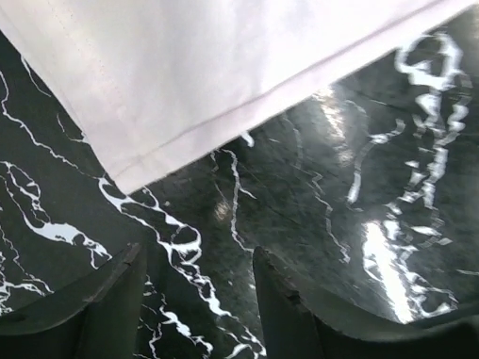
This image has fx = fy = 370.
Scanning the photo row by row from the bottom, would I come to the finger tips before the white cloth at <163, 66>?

Yes.

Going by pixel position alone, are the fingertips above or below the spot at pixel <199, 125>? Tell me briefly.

In the shot, the fingertips are below the spot at pixel <199, 125>.

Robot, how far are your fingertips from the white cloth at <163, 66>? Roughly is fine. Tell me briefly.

89 mm from the fingertips.

